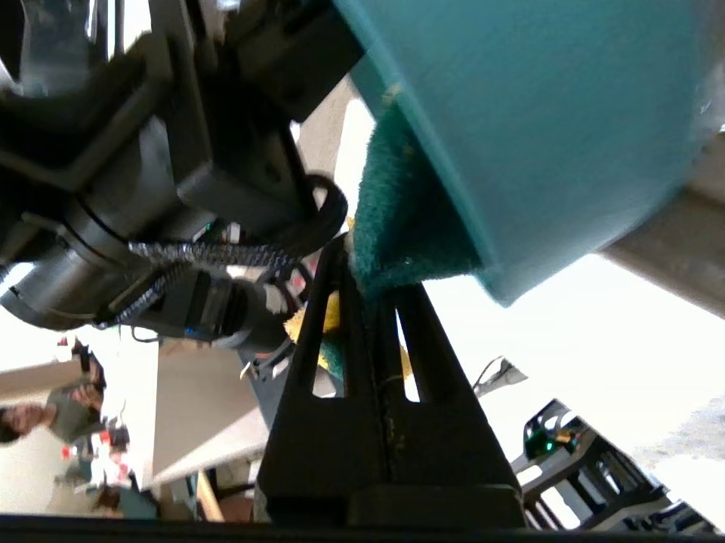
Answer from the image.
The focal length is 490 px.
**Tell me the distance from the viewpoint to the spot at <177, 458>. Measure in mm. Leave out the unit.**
1568

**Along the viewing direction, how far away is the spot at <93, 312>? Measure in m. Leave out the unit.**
0.222

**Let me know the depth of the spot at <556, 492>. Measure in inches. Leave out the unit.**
36.9

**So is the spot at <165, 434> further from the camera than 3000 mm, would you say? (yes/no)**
no

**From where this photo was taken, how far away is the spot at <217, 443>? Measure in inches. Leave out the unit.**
66.2

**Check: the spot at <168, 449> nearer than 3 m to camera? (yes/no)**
yes

